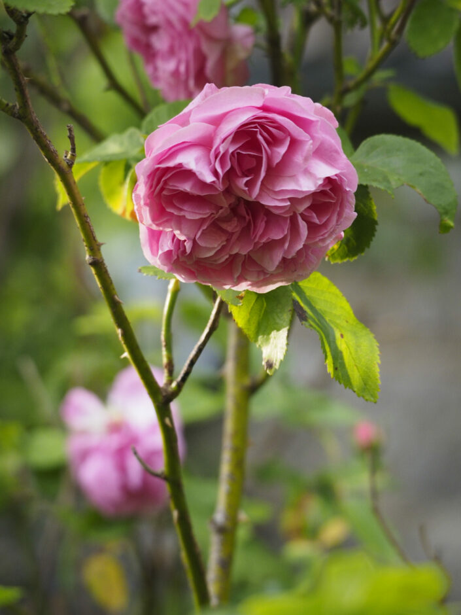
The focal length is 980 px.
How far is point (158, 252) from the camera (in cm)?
36.2
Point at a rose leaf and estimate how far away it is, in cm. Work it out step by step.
Pixel: (339, 335)
Opposite edges: (307, 279), (376, 400)
Span in pixels = √((376 − 307)² + (400 − 279)²) = 139 px
Physical span ≈ 5.5 cm
Depth = focal length × physical span / span in pixels = 980 × 5.5 / 139 = 38.8 cm
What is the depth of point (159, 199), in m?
0.354
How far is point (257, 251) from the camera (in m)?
0.360
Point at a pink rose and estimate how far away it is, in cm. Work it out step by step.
Pixel: (243, 190)
Opposite edges: (141, 231), (341, 148)
Span in pixels = √((341 − 141)² + (231 − 148)²) = 217 px
Physical span ≈ 7.7 cm
Depth = focal length × physical span / span in pixels = 980 × 7.7 / 217 = 34.8 cm
